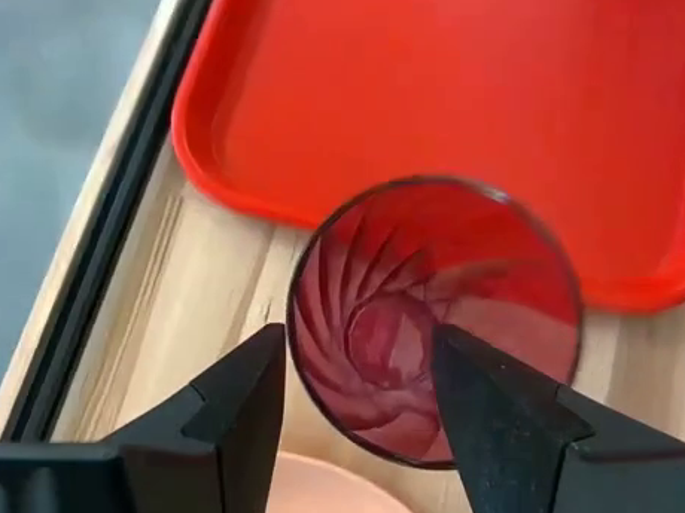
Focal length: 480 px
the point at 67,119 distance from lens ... 126.5 cm
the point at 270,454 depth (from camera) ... 8.5 cm
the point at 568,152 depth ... 32.5 cm
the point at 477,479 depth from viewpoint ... 8.3 cm
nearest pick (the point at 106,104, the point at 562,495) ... the point at 562,495
